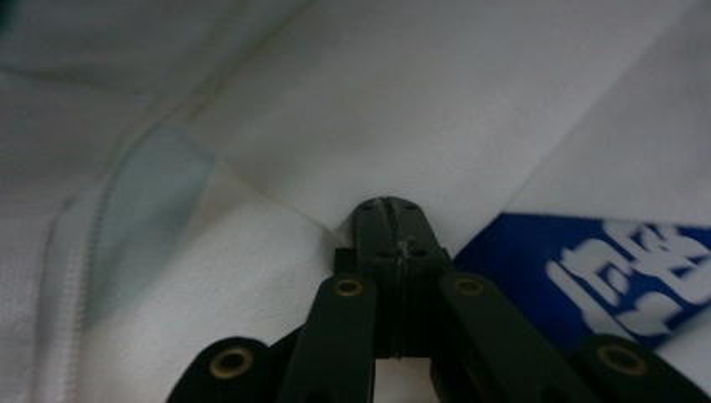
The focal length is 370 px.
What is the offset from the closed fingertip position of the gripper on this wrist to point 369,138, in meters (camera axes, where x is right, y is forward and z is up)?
(-0.005, 0.012, 0.029)

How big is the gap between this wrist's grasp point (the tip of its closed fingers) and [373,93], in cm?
4.5

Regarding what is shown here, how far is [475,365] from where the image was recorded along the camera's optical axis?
5.4 cm

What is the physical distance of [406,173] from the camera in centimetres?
12.7

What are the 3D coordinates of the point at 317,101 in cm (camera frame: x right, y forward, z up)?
(-1.3, 12.3, 3.4)

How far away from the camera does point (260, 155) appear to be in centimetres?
12.6

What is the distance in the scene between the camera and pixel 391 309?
8.1cm

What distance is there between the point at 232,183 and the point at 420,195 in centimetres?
6.6

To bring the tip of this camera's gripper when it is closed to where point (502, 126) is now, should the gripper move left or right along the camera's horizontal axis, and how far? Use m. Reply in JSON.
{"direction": "right", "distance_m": 0.041}

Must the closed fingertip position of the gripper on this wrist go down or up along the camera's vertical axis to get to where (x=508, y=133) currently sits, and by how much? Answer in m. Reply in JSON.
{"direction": "up", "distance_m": 0.031}

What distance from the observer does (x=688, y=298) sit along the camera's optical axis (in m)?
0.092

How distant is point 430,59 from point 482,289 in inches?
3.44

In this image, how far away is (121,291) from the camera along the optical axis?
0.391 ft

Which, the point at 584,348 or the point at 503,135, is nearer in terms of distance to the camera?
the point at 584,348

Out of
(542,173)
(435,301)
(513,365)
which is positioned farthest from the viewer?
(542,173)

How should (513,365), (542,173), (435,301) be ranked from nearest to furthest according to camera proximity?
(513,365) < (435,301) < (542,173)

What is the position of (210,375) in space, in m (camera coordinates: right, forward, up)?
(-0.022, 0.054, -0.026)

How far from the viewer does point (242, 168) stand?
127 millimetres

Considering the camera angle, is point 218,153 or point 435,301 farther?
point 218,153

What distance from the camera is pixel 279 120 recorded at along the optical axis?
12.4cm

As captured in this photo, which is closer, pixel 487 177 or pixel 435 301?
pixel 435 301

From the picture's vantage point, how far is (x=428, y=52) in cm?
13.0

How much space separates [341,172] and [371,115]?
0.072 feet

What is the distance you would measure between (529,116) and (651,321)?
75 mm

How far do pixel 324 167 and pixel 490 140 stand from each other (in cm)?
5.7

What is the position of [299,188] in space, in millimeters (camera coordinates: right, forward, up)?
(-20, 129, 5)

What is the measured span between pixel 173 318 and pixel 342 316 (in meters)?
0.082
